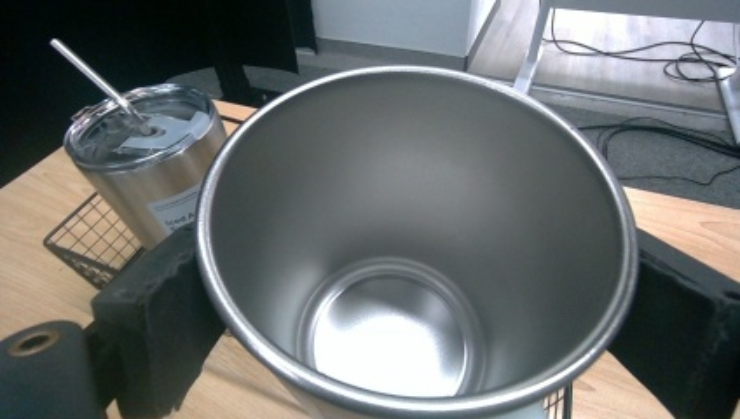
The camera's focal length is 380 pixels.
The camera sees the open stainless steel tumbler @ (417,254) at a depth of 4.9 in.
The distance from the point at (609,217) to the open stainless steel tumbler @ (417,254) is 2.4 in.
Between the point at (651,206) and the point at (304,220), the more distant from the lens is the point at (651,206).
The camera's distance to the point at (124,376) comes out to 2.4 in.
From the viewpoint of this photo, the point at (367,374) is 4.2 in away.
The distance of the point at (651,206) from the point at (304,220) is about 15.5 in.
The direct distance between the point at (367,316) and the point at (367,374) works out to 0.7 in.
